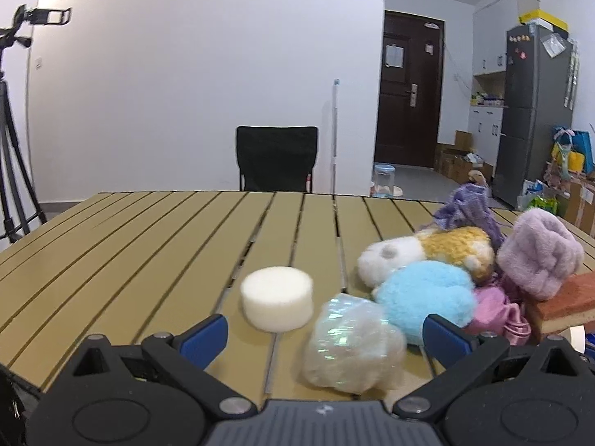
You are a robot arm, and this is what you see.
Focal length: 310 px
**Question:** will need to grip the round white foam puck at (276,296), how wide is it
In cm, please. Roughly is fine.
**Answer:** 6 cm

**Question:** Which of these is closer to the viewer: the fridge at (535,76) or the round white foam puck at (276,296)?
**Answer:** The round white foam puck

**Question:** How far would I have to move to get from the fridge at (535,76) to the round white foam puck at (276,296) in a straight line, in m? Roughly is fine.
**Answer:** 2.83 m

